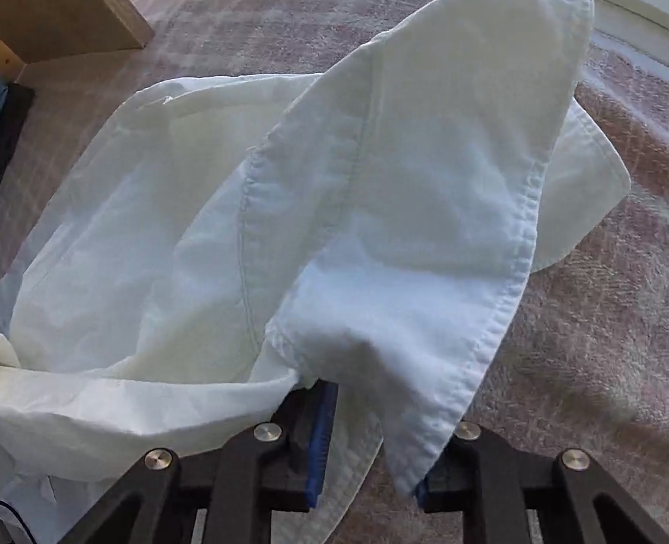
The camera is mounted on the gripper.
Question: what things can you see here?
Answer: stitched cloth, gripper jaws, brownish fuzzy surface, brown block-like object

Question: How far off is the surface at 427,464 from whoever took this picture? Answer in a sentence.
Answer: The z-distance from the camera to the surface at 427,464 is 6.9 cm.

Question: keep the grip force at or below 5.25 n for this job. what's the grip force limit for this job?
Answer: the grip force limit is 5.25 n.

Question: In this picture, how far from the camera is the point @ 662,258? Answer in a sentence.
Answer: From the lens, the point @ 662,258 is about 9.6 cm away.

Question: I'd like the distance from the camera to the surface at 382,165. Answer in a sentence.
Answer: The camera sees the surface at 382,165 at a depth of 9.3 cm.

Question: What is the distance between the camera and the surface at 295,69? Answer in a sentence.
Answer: The depth of the surface at 295,69 is 16.3 cm.

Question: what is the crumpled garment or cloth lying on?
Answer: a brownish, fuzzy patterned surface

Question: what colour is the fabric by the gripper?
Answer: it's white, maybe a bit off-white.

